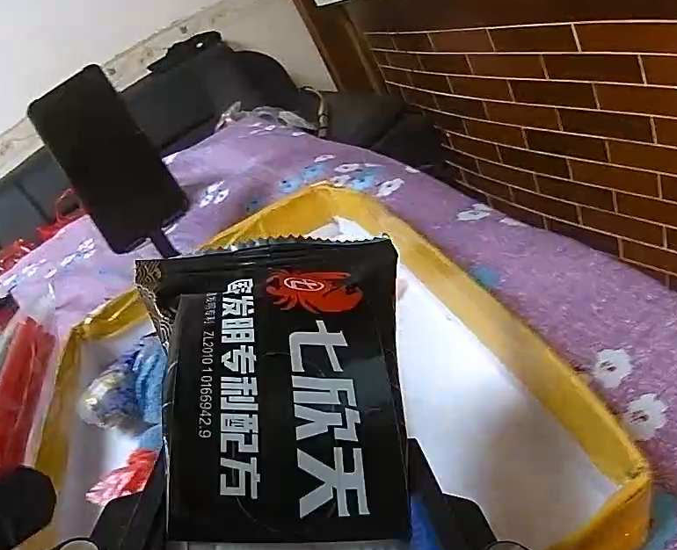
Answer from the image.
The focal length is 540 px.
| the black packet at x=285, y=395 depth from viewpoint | 109 mm |
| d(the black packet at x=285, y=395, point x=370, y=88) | 1664 mm |
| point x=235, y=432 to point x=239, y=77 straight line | 1708 mm |
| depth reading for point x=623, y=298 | 225 mm |
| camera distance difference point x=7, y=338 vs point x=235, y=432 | 37 mm |
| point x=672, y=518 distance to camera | 140 mm |
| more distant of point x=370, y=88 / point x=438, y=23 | Point x=370, y=88 |
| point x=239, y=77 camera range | 1645 mm |
